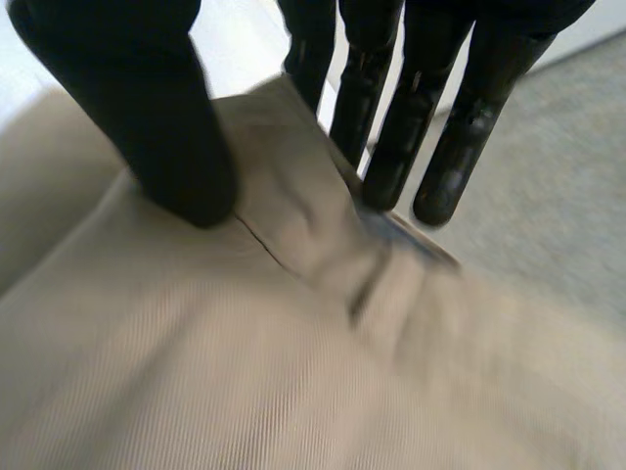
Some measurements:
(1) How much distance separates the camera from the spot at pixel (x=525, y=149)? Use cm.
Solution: The camera is separated from the spot at pixel (x=525, y=149) by 70.9cm.
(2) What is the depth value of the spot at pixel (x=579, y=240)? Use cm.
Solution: In camera coordinates, the spot at pixel (x=579, y=240) has a depth of 58.9cm.
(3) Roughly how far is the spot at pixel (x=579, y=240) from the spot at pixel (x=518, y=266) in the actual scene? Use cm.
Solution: The straight-line distance between the spot at pixel (x=579, y=240) and the spot at pixel (x=518, y=266) is 9.4cm.
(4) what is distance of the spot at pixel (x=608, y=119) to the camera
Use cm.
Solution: The spot at pixel (x=608, y=119) appears at a camera distance of 65.4cm.
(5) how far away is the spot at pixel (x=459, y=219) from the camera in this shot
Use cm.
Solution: The estimated depth of the spot at pixel (x=459, y=219) from the camera is 71.4cm.
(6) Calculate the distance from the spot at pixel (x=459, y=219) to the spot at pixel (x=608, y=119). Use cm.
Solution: From the spot at pixel (x=459, y=219) to the spot at pixel (x=608, y=119) it is 29.6cm.
